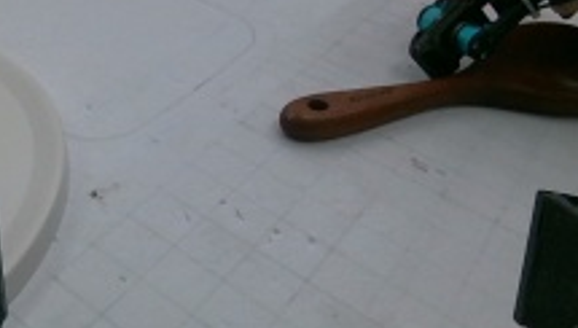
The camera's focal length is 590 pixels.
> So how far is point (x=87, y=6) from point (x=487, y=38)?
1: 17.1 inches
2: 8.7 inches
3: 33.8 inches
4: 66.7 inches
2: 8.7 inches
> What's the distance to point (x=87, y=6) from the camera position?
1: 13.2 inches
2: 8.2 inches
1: 13.2 inches
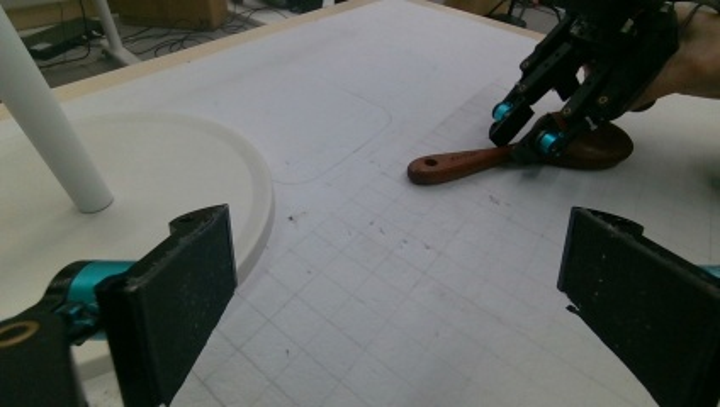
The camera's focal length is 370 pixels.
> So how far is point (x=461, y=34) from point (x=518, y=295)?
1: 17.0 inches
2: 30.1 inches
1: 17.0 inches
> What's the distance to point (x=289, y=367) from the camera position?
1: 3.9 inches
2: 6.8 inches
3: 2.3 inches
2: 6.8 inches
